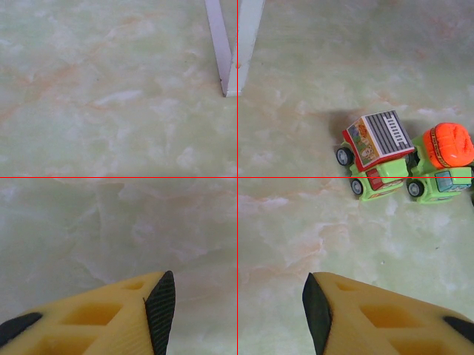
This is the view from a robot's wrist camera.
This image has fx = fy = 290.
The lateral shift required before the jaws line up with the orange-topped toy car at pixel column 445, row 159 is 12.9 centimetres to the right.
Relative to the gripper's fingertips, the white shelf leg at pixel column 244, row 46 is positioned 0.1 centimetres to the right, 5.8 centimetres up and 10.6 centimetres forward.
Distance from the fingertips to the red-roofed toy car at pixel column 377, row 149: 11.9 centimetres.
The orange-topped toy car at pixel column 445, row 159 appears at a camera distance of 18.2 centimetres.
